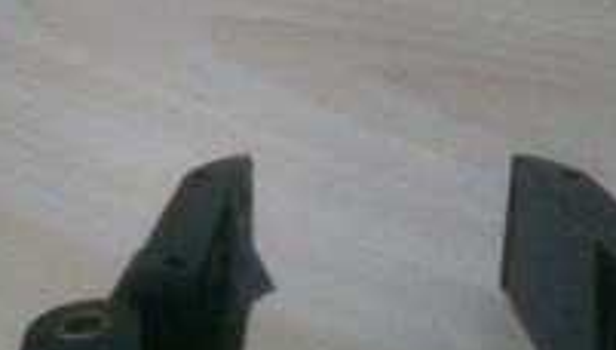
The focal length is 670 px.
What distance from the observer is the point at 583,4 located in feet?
0.52

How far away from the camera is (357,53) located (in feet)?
0.55

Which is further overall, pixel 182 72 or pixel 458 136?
pixel 182 72

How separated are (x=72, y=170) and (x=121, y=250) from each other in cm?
2.8

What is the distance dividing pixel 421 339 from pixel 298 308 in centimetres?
2.7

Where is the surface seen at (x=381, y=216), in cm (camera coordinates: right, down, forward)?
(1.7, 0.9, 15.0)

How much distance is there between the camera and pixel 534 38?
15.9 centimetres

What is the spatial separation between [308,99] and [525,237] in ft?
0.27

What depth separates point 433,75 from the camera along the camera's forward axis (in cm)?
16.1

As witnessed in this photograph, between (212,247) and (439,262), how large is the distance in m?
0.07

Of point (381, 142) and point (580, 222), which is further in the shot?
point (381, 142)

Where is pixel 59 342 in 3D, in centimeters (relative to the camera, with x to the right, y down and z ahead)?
(-2.4, 1.6, 6.6)

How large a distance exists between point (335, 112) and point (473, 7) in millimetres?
44

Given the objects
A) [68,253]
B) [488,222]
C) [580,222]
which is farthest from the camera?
[68,253]

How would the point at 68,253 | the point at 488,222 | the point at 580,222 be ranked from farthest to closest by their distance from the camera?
1. the point at 68,253
2. the point at 488,222
3. the point at 580,222

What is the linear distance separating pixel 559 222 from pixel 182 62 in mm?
121

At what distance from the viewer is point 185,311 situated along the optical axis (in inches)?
2.81

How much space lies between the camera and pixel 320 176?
0.16m

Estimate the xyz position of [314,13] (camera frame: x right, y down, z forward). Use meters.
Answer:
(0.002, -0.043, 0.176)

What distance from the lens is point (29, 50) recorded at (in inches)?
7.61

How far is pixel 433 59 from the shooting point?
0.533 feet

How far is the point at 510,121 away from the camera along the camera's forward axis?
0.15 metres

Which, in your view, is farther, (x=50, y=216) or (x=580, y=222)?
(x=50, y=216)
